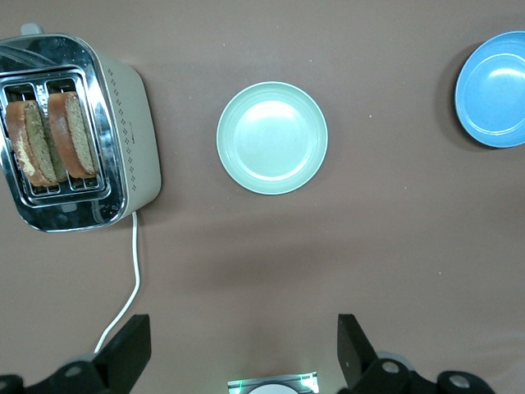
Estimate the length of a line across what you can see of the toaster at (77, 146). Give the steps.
Physical span ≈ 24.5 cm
Opposite edges: (65, 35), (87, 229)
Span in pixels = √((87 - 65)² + (229 - 35)²) = 195 px
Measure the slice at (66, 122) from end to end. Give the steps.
Physical span ≈ 10.2 cm
Opposite edges: (57, 93), (84, 177)
Span in pixels = √((84 - 57)² + (177 - 93)²) = 88 px
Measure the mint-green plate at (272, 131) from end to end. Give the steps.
Physical span ≈ 19.9 cm
Opposite edges: (272, 81), (272, 194)
Span in pixels = 194 - 81 = 113 px
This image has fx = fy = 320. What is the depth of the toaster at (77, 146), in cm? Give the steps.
Distance = focal length · physical span / span in pixels = 320 · 24.5 / 195 = 40.2 cm
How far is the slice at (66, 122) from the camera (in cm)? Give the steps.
Distance = focal length · physical span / span in pixels = 320 · 10.2 / 88 = 37.1 cm
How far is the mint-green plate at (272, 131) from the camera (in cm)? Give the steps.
Distance = focal length · physical span / span in pixels = 320 · 19.9 / 113 = 56.4 cm
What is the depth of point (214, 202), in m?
0.611
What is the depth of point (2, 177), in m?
0.591
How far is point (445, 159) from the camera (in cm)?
60.7
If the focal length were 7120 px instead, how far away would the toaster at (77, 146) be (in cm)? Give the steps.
Distance = focal length · physical span / span in pixels = 7120 · 24.5 / 195 = 894.6 cm
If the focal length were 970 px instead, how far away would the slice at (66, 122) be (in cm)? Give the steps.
Distance = focal length · physical span / span in pixels = 970 · 10.2 / 88 = 112.4 cm
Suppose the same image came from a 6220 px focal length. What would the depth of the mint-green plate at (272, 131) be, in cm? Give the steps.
Distance = focal length · physical span / span in pixels = 6220 · 19.9 / 113 = 1095.4 cm
